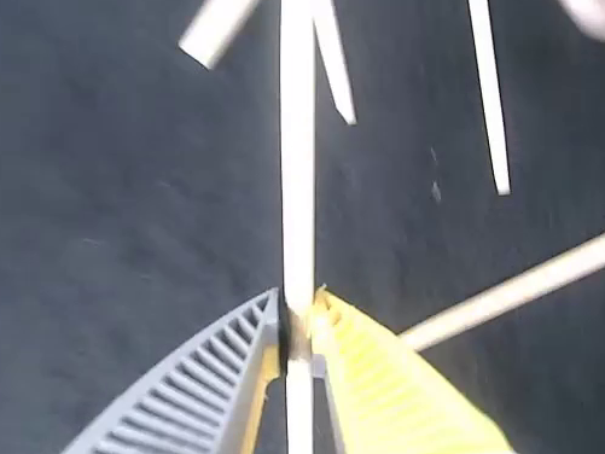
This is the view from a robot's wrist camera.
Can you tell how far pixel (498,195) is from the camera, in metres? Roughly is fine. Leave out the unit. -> 0.21
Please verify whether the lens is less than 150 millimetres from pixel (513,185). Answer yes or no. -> no
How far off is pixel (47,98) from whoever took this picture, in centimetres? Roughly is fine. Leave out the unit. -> 24
